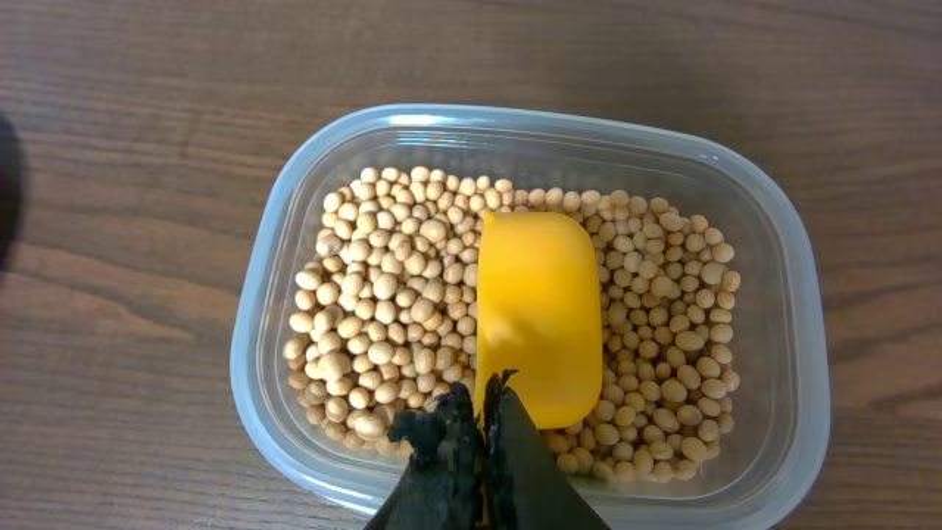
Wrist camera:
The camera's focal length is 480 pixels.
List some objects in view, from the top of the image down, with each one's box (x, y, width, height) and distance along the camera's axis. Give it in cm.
1. clear plastic container: [231, 105, 599, 425]; 12.4 cm
2. yellow plastic block: [474, 212, 128, 216]; 12.7 cm
3. beige soybean: [325, 396, 24, 27]; 13.6 cm
4. beige soybean: [353, 414, 33, 26]; 13.5 cm
5. beige soybean: [696, 420, 24, 22]; 14.1 cm
6. beige soybean: [543, 431, 27, 24]; 14.5 cm
7. beige soybean: [681, 437, 27, 25]; 14.0 cm

